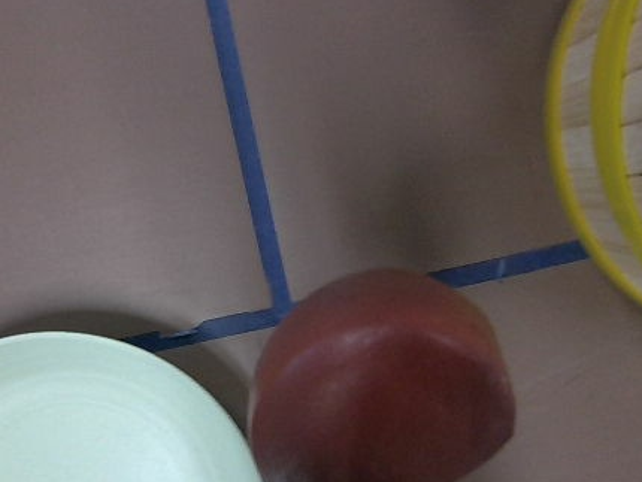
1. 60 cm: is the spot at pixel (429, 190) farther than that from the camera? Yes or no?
no
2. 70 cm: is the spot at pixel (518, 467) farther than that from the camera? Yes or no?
no
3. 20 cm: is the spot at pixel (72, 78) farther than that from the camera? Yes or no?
yes
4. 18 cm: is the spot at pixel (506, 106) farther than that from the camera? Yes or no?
yes
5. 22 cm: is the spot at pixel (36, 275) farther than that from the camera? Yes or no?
yes
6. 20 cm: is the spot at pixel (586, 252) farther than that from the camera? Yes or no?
yes
